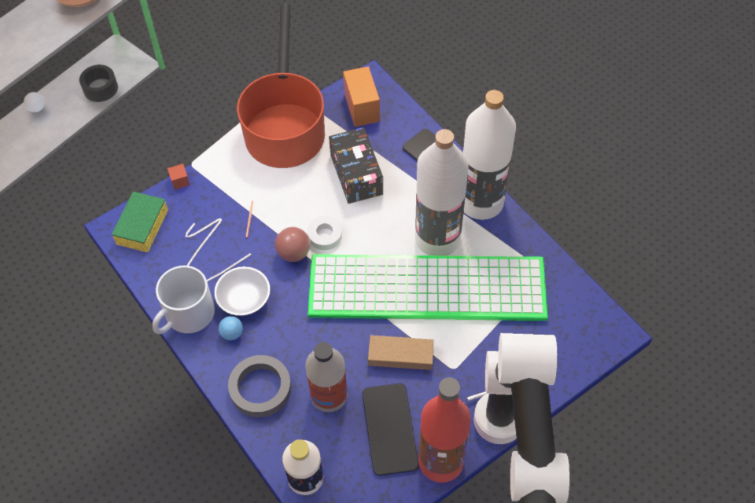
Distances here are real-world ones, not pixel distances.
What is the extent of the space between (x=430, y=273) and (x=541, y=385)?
0.58 m

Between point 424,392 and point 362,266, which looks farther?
point 362,266

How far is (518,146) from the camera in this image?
9.516 feet

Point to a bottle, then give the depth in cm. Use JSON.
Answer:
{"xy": [303, 467], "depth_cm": 161.0}

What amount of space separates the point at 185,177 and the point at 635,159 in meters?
1.40

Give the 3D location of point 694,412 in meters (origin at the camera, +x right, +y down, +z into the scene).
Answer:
(0.766, 0.388, 2.472)

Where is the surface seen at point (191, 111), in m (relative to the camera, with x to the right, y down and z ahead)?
(-0.542, -0.407, 2.983)

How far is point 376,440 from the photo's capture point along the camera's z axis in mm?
1736

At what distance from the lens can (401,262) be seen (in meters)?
1.91

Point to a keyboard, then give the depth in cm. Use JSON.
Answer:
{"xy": [427, 287], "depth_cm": 188.4}

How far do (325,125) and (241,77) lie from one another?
1026 millimetres

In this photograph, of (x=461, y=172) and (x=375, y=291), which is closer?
(x=461, y=172)

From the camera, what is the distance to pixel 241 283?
6.246 feet

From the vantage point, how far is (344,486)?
1.70m

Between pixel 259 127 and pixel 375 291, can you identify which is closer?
pixel 375 291

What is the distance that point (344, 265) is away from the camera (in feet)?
6.26

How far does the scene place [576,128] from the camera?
2.93m

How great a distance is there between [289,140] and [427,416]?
0.68 meters

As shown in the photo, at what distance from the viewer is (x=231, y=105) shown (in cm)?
299.3
